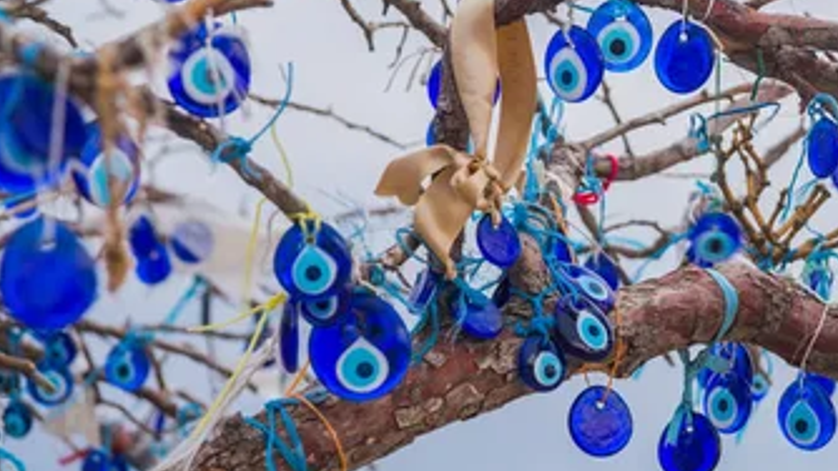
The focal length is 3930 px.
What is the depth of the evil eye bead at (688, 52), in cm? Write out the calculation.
Opposite edges: (684, 19), (684, 95)
Physical span ≈ 5.8 cm
Apparent span = 95 - 19 = 76 px
Distance from the camera = focal length × physical span / apparent span = 3930 × 5.8 / 76 = 299.9 cm
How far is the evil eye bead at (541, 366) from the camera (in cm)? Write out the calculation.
Opposite edges: (540, 333), (540, 392)
Physical span ≈ 4.5 cm
Apparent span = 392 - 333 = 59 px
Distance from the camera = focal length × physical span / apparent span = 3930 × 4.5 / 59 = 299.7 cm
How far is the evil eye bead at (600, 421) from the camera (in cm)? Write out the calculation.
Opposite edges: (600, 384), (600, 458)
Physical span ≈ 5.7 cm
Apparent span = 458 - 384 = 74 px
Distance from the camera = focal length × physical span / apparent span = 3930 × 5.7 / 74 = 302.7 cm
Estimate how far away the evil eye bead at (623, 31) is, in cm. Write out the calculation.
Opposite edges: (619, 0), (619, 72)
Physical span ≈ 5.5 cm
Apparent span = 72 - 0 = 72 px
Distance from the camera = focal length × physical span / apparent span = 3930 × 5.5 / 72 = 300.2 cm
